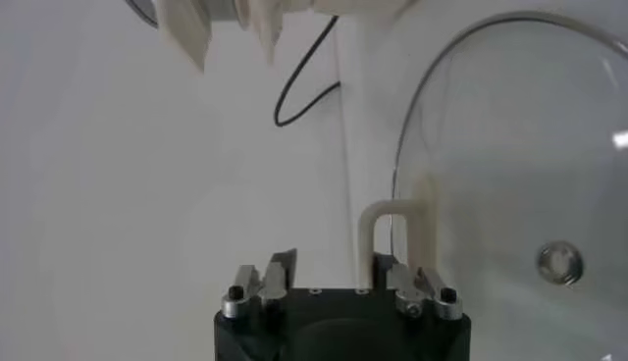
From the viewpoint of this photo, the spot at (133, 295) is 52.9 centimetres away.
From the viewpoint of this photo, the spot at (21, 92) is 51.8 centimetres away.
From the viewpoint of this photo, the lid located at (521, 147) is 15.9 centimetres away.
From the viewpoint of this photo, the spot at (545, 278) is 15.2 centimetres away.
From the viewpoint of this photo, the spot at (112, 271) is 52.7 centimetres away.
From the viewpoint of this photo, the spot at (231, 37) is 55.2 centimetres away.
